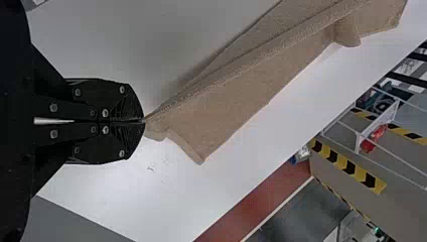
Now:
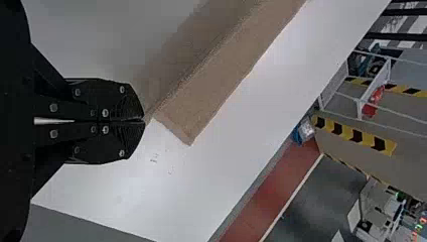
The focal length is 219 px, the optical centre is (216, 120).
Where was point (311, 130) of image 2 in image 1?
[307, 152]
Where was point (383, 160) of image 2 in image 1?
[370, 197]
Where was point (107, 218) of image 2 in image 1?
[96, 215]
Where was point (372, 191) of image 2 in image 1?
[352, 221]
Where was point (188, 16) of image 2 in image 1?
[214, 43]
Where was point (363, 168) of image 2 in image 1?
[348, 200]
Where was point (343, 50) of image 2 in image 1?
[355, 93]
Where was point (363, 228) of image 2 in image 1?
out of view
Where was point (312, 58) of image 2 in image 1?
[323, 96]
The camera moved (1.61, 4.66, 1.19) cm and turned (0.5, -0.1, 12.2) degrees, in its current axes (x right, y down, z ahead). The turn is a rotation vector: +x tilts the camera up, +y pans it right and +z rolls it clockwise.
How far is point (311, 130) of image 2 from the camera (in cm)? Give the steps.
Match in image 1: (307, 152)
Lens distortion: small
With the camera's turn undone = (307, 152) rotated by (-0.5, 0.1, -12.2) degrees = (312, 134)
Parallax in y = 134 - 130 = 4 px, too small to triangulate
Estimated depth ≈ 226.0 cm
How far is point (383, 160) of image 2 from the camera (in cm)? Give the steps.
Match in image 1: (370, 197)
Lens distortion: small
With the camera's turn undone = (370, 197) rotated by (-0.5, 0.1, -12.2) degrees = (384, 165)
Parallax in y = 165 - 160 = 5 px, too small to triangulate
Estimated depth ≈ 207.0 cm
